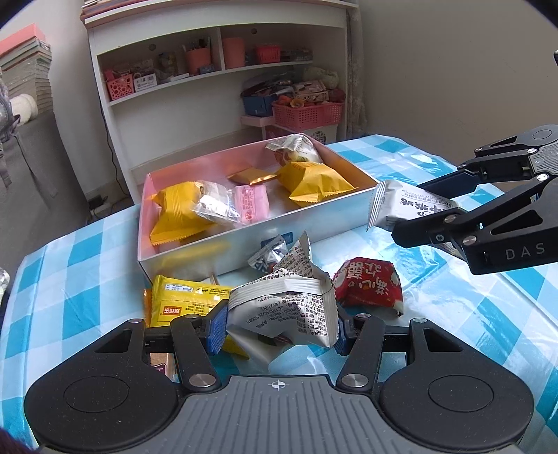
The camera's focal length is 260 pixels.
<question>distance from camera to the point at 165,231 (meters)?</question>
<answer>0.252 m or so.</answer>
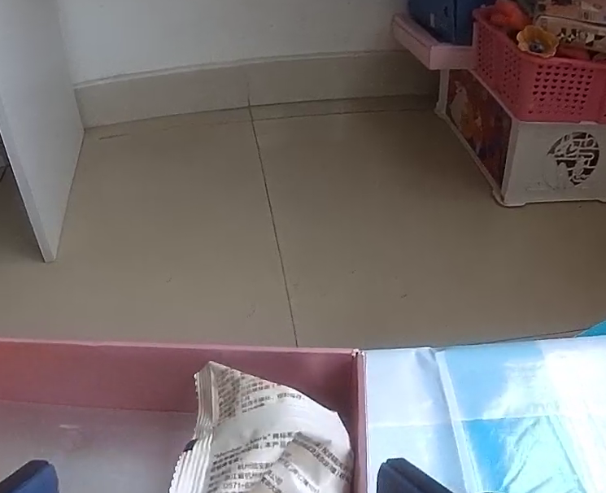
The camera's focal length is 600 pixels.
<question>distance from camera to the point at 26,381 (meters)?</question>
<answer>0.252 m or so.</answer>
